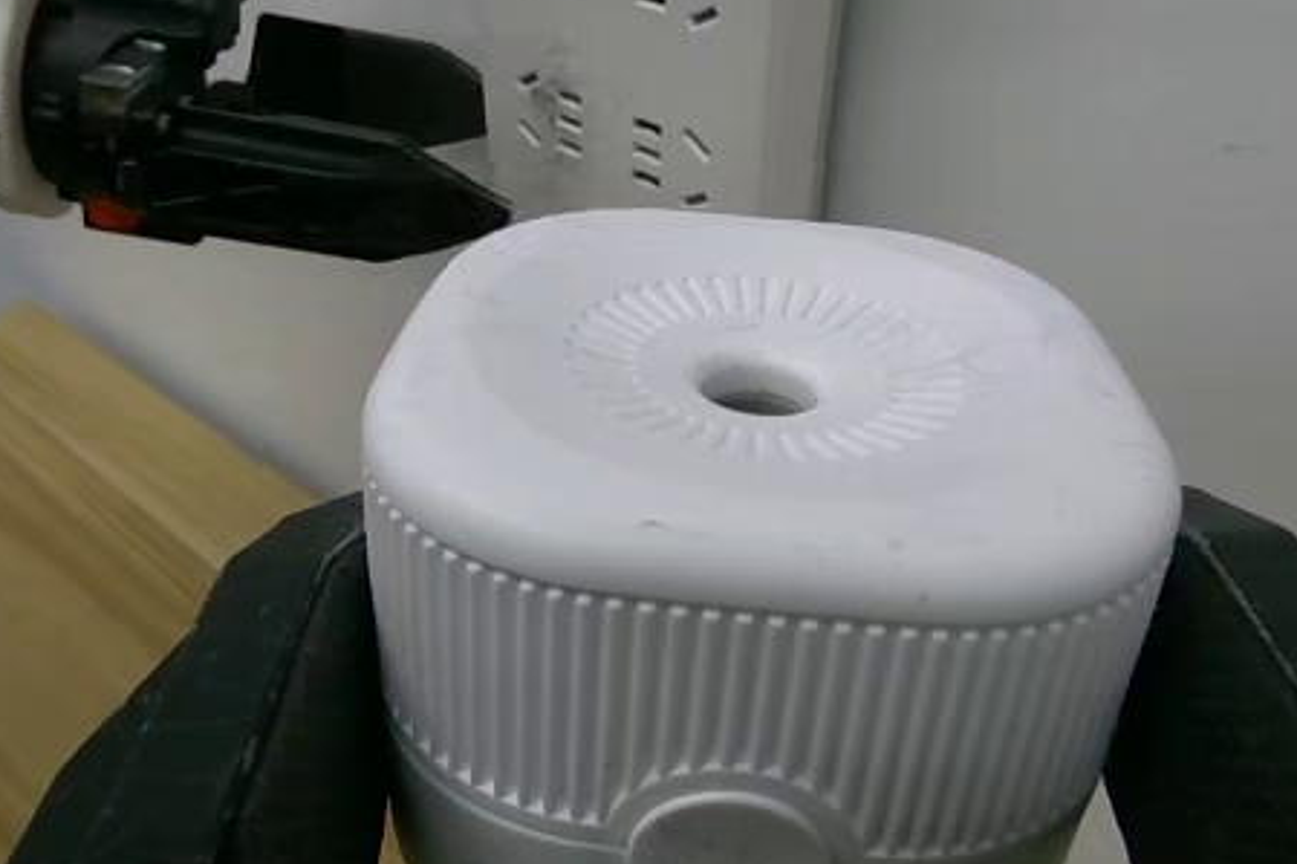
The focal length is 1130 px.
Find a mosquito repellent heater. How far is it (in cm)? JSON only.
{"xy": [764, 570], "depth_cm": 6.4}
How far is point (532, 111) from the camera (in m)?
0.278
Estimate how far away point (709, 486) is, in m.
0.069
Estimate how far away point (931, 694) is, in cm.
6.6
